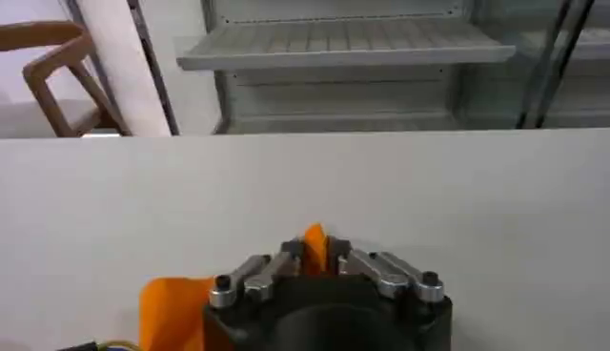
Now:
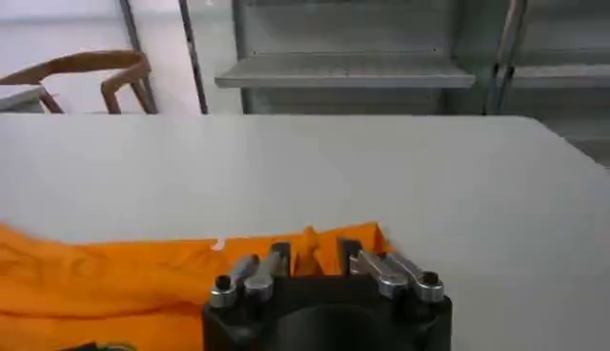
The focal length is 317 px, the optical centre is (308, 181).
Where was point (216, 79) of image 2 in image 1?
[179, 59]
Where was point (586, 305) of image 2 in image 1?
out of view
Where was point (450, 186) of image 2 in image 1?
out of view
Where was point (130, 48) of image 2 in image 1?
[65, 16]
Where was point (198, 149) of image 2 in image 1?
[132, 226]
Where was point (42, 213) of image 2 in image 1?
out of view
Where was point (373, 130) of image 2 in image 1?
[444, 164]
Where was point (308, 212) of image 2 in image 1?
out of view
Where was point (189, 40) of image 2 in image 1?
[132, 7]
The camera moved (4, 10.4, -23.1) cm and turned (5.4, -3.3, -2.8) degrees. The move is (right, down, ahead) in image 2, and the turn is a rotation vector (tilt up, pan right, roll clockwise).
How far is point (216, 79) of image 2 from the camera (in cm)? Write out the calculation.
Match in image 1: (179, 59)
Lens distortion: small
Without the rotation = (179, 59) rotated by (-5.4, 3.3, 2.8) degrees = (208, 89)
Disparity in y = 89 - 79 = 10 px
Pixels from centre = 89 - 181 = -92 px
Depth = (focal length × move down - pixels from centre × move ahead) / disparity = (317 × 10.4 - (-92) × (-23.1)) / 10 = (3296.8 - 2125.2) / 10 = 1171.6 / 10 = 117.2 cm
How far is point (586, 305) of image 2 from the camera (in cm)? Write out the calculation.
Match in image 1: out of view, so can't triangulate
Depth ≈ 23.2 cm
